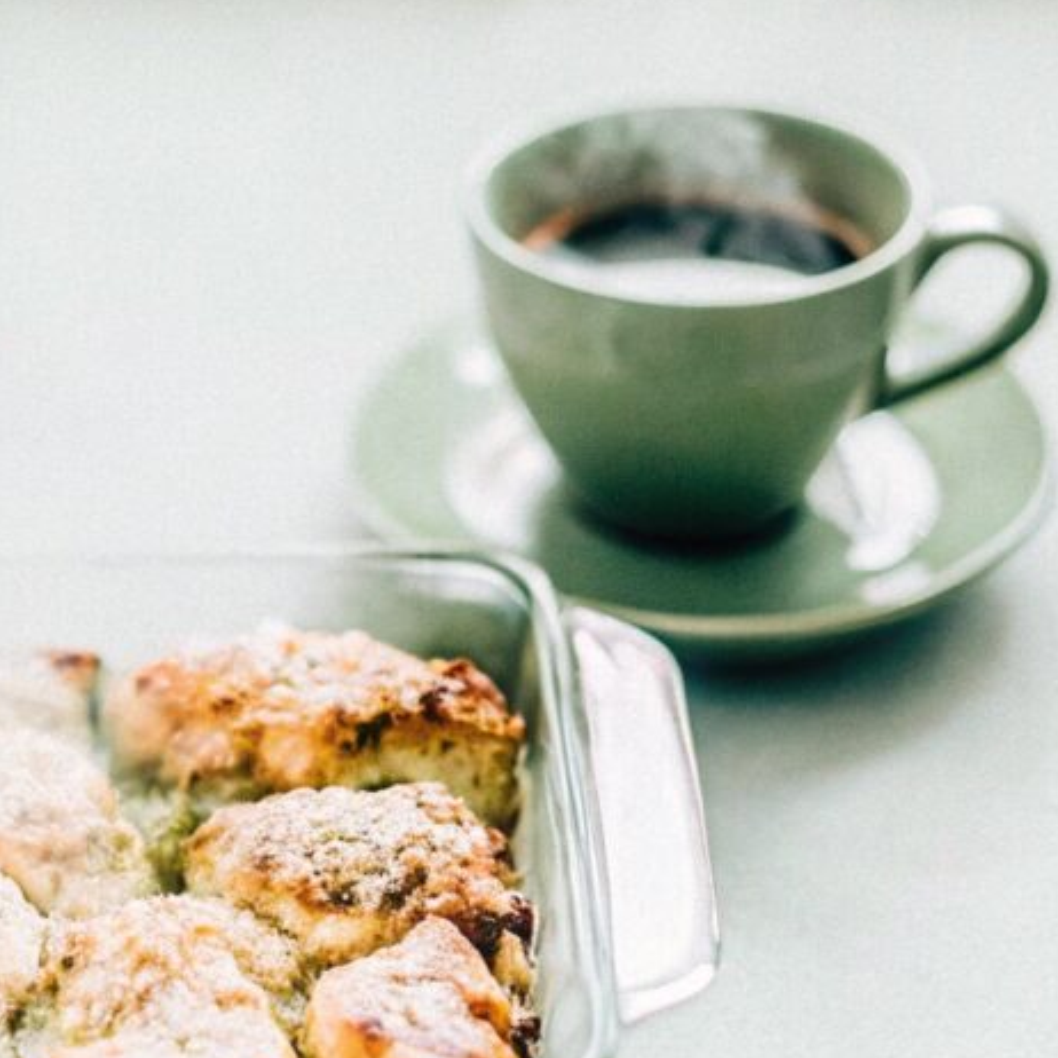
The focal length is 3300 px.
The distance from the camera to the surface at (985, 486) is 0.74 m.
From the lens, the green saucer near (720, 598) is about 0.71 m away.
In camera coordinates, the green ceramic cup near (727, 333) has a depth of 0.69 m.
